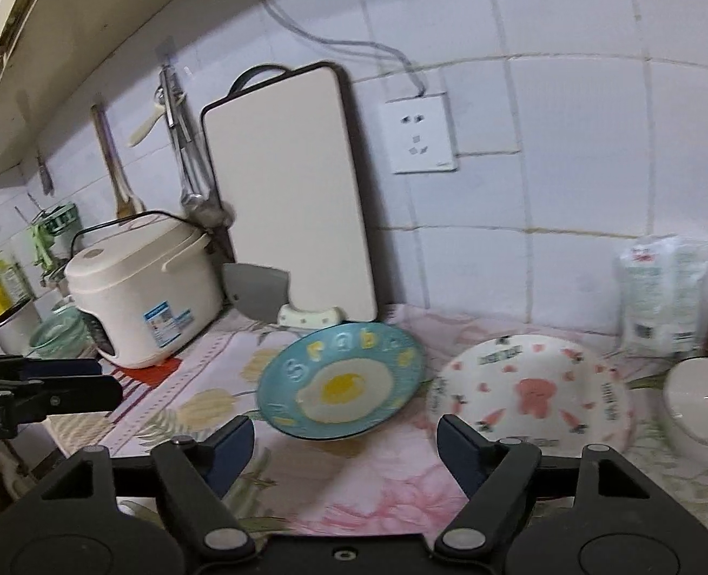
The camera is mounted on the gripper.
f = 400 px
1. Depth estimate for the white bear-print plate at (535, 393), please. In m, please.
0.372 m.
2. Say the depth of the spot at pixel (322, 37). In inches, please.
17.5 in.
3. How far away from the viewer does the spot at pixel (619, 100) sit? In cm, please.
31.7 cm.
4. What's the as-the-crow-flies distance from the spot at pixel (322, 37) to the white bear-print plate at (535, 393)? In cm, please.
48.9 cm.
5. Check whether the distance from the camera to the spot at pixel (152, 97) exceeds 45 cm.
Yes.
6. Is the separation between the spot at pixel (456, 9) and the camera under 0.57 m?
Yes.
